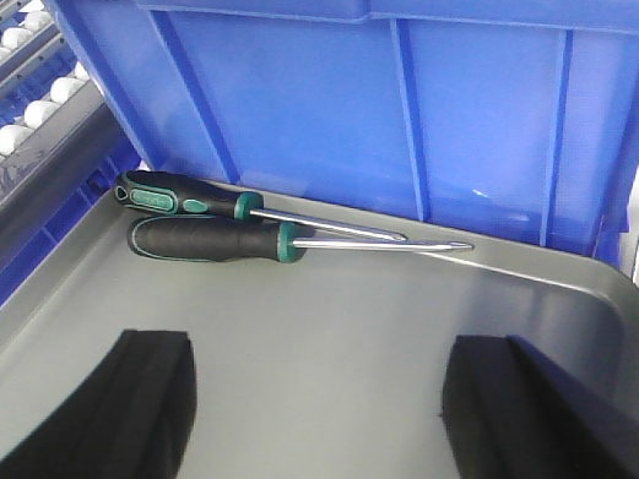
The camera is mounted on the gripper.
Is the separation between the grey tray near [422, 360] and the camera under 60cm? yes
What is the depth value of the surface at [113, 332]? I'd estimate 35.9cm.
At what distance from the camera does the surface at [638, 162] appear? That's 27.8cm.
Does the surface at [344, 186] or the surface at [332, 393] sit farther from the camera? The surface at [344, 186] is deeper.
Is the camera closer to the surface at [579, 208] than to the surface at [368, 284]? yes
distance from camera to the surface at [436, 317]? It's roughly 31.6cm from the lens.
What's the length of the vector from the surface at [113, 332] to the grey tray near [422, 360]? Approximately 18.0cm.
